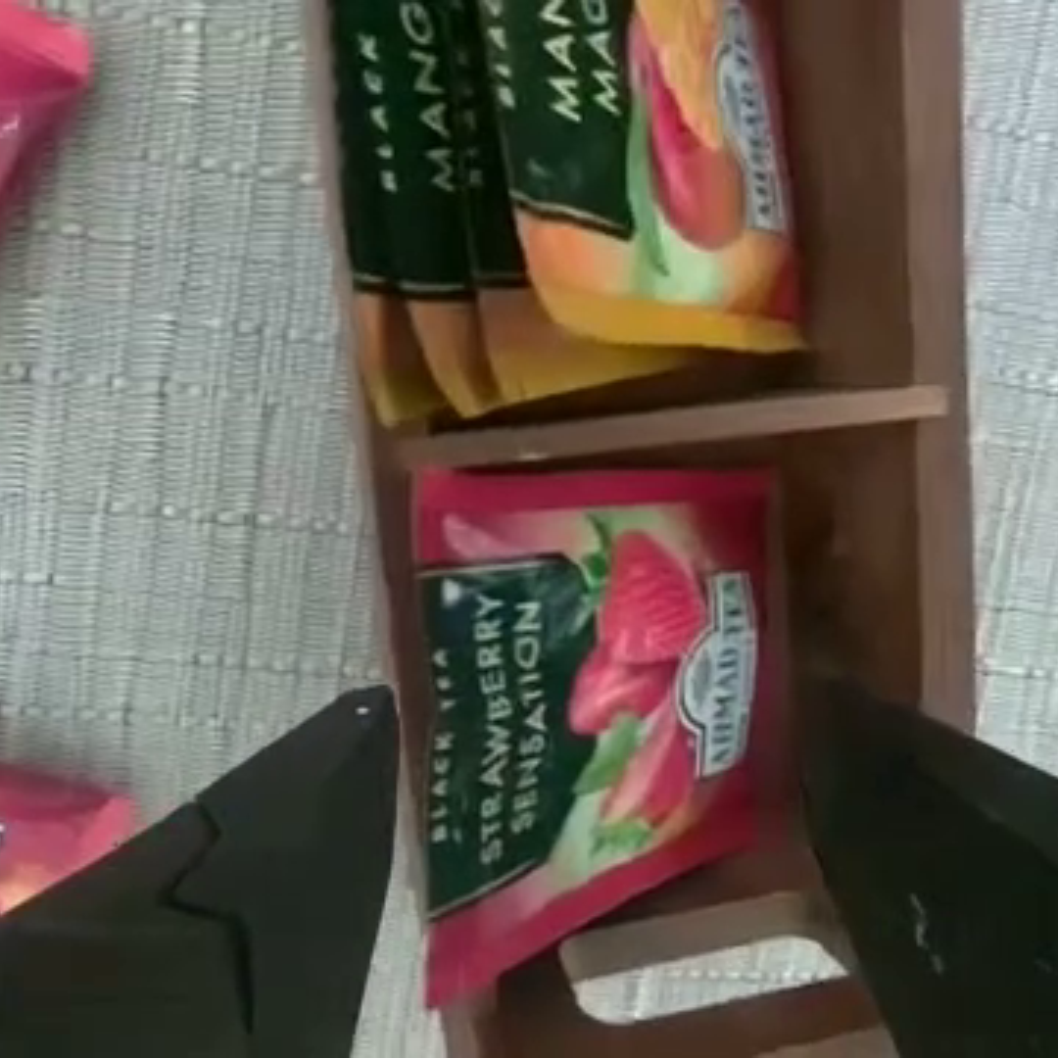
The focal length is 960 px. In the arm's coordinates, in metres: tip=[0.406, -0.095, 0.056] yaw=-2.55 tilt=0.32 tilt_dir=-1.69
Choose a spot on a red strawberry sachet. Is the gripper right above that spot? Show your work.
Red strawberry sachet: pixel (580, 706)
Going straight down, the gripper lands at: (568, 684)
Offset right in the image ≈ 0.003 m
Offset up in the image ≈ -0.003 m
Image right, in the arm's axes = (cos(yaw), sin(yaw)) = (cos(-2.55), sin(-2.55)) = (-0.830, -0.558)
Image up, in the arm's axes = (-sin(yaw), cos(yaw)) = (0.558, -0.830)
Move = offset right · image right + offset up · image up = 0.003 · (-0.830, -0.558) + (-0.003) · (0.558, -0.830) = (-0.004, 0.001) m
Target = tip + move = (0.406, -0.095) + (-0.004, 0.001) = (0.402, -0.094) m
Length of the move = √((-0.004)² + 0.001²) = 0.004 m
Lined up (within 0.02 m)? 0.004 < 0.02, so yes
